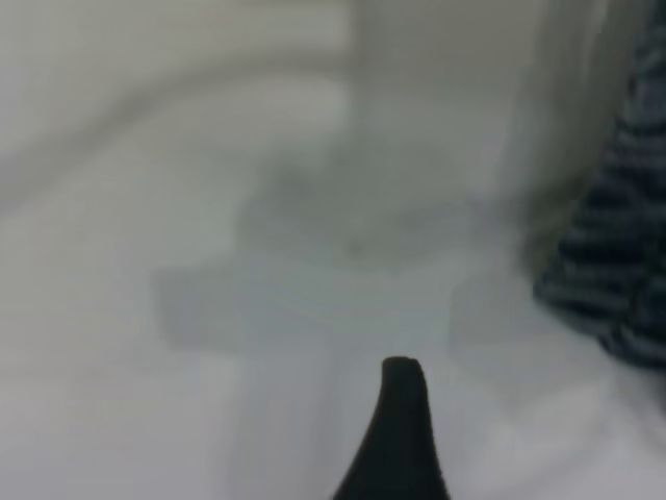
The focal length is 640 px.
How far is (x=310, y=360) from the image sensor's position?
157 mm

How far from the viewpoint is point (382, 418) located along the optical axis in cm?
10.1

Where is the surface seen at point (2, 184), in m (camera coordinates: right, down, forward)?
(-0.074, -0.016, 0.141)

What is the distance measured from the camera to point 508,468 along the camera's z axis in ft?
0.55

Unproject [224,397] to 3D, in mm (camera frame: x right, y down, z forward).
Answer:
(-29, 35, 159)

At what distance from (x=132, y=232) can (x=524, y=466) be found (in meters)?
0.12

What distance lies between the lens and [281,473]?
0.542ft

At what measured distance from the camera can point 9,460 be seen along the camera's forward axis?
16.0cm

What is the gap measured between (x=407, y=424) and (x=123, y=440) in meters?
0.09

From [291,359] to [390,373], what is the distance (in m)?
0.04

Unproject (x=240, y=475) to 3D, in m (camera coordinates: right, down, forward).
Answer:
(-0.025, 0.056, 0.165)

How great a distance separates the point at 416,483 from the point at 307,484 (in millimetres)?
89

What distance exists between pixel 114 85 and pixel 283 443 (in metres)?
0.09

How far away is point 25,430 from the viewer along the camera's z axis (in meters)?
0.16

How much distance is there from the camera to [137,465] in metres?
0.16

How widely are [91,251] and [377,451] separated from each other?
0.289ft

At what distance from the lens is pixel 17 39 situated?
0.13 meters

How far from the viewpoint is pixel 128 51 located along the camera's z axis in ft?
0.44
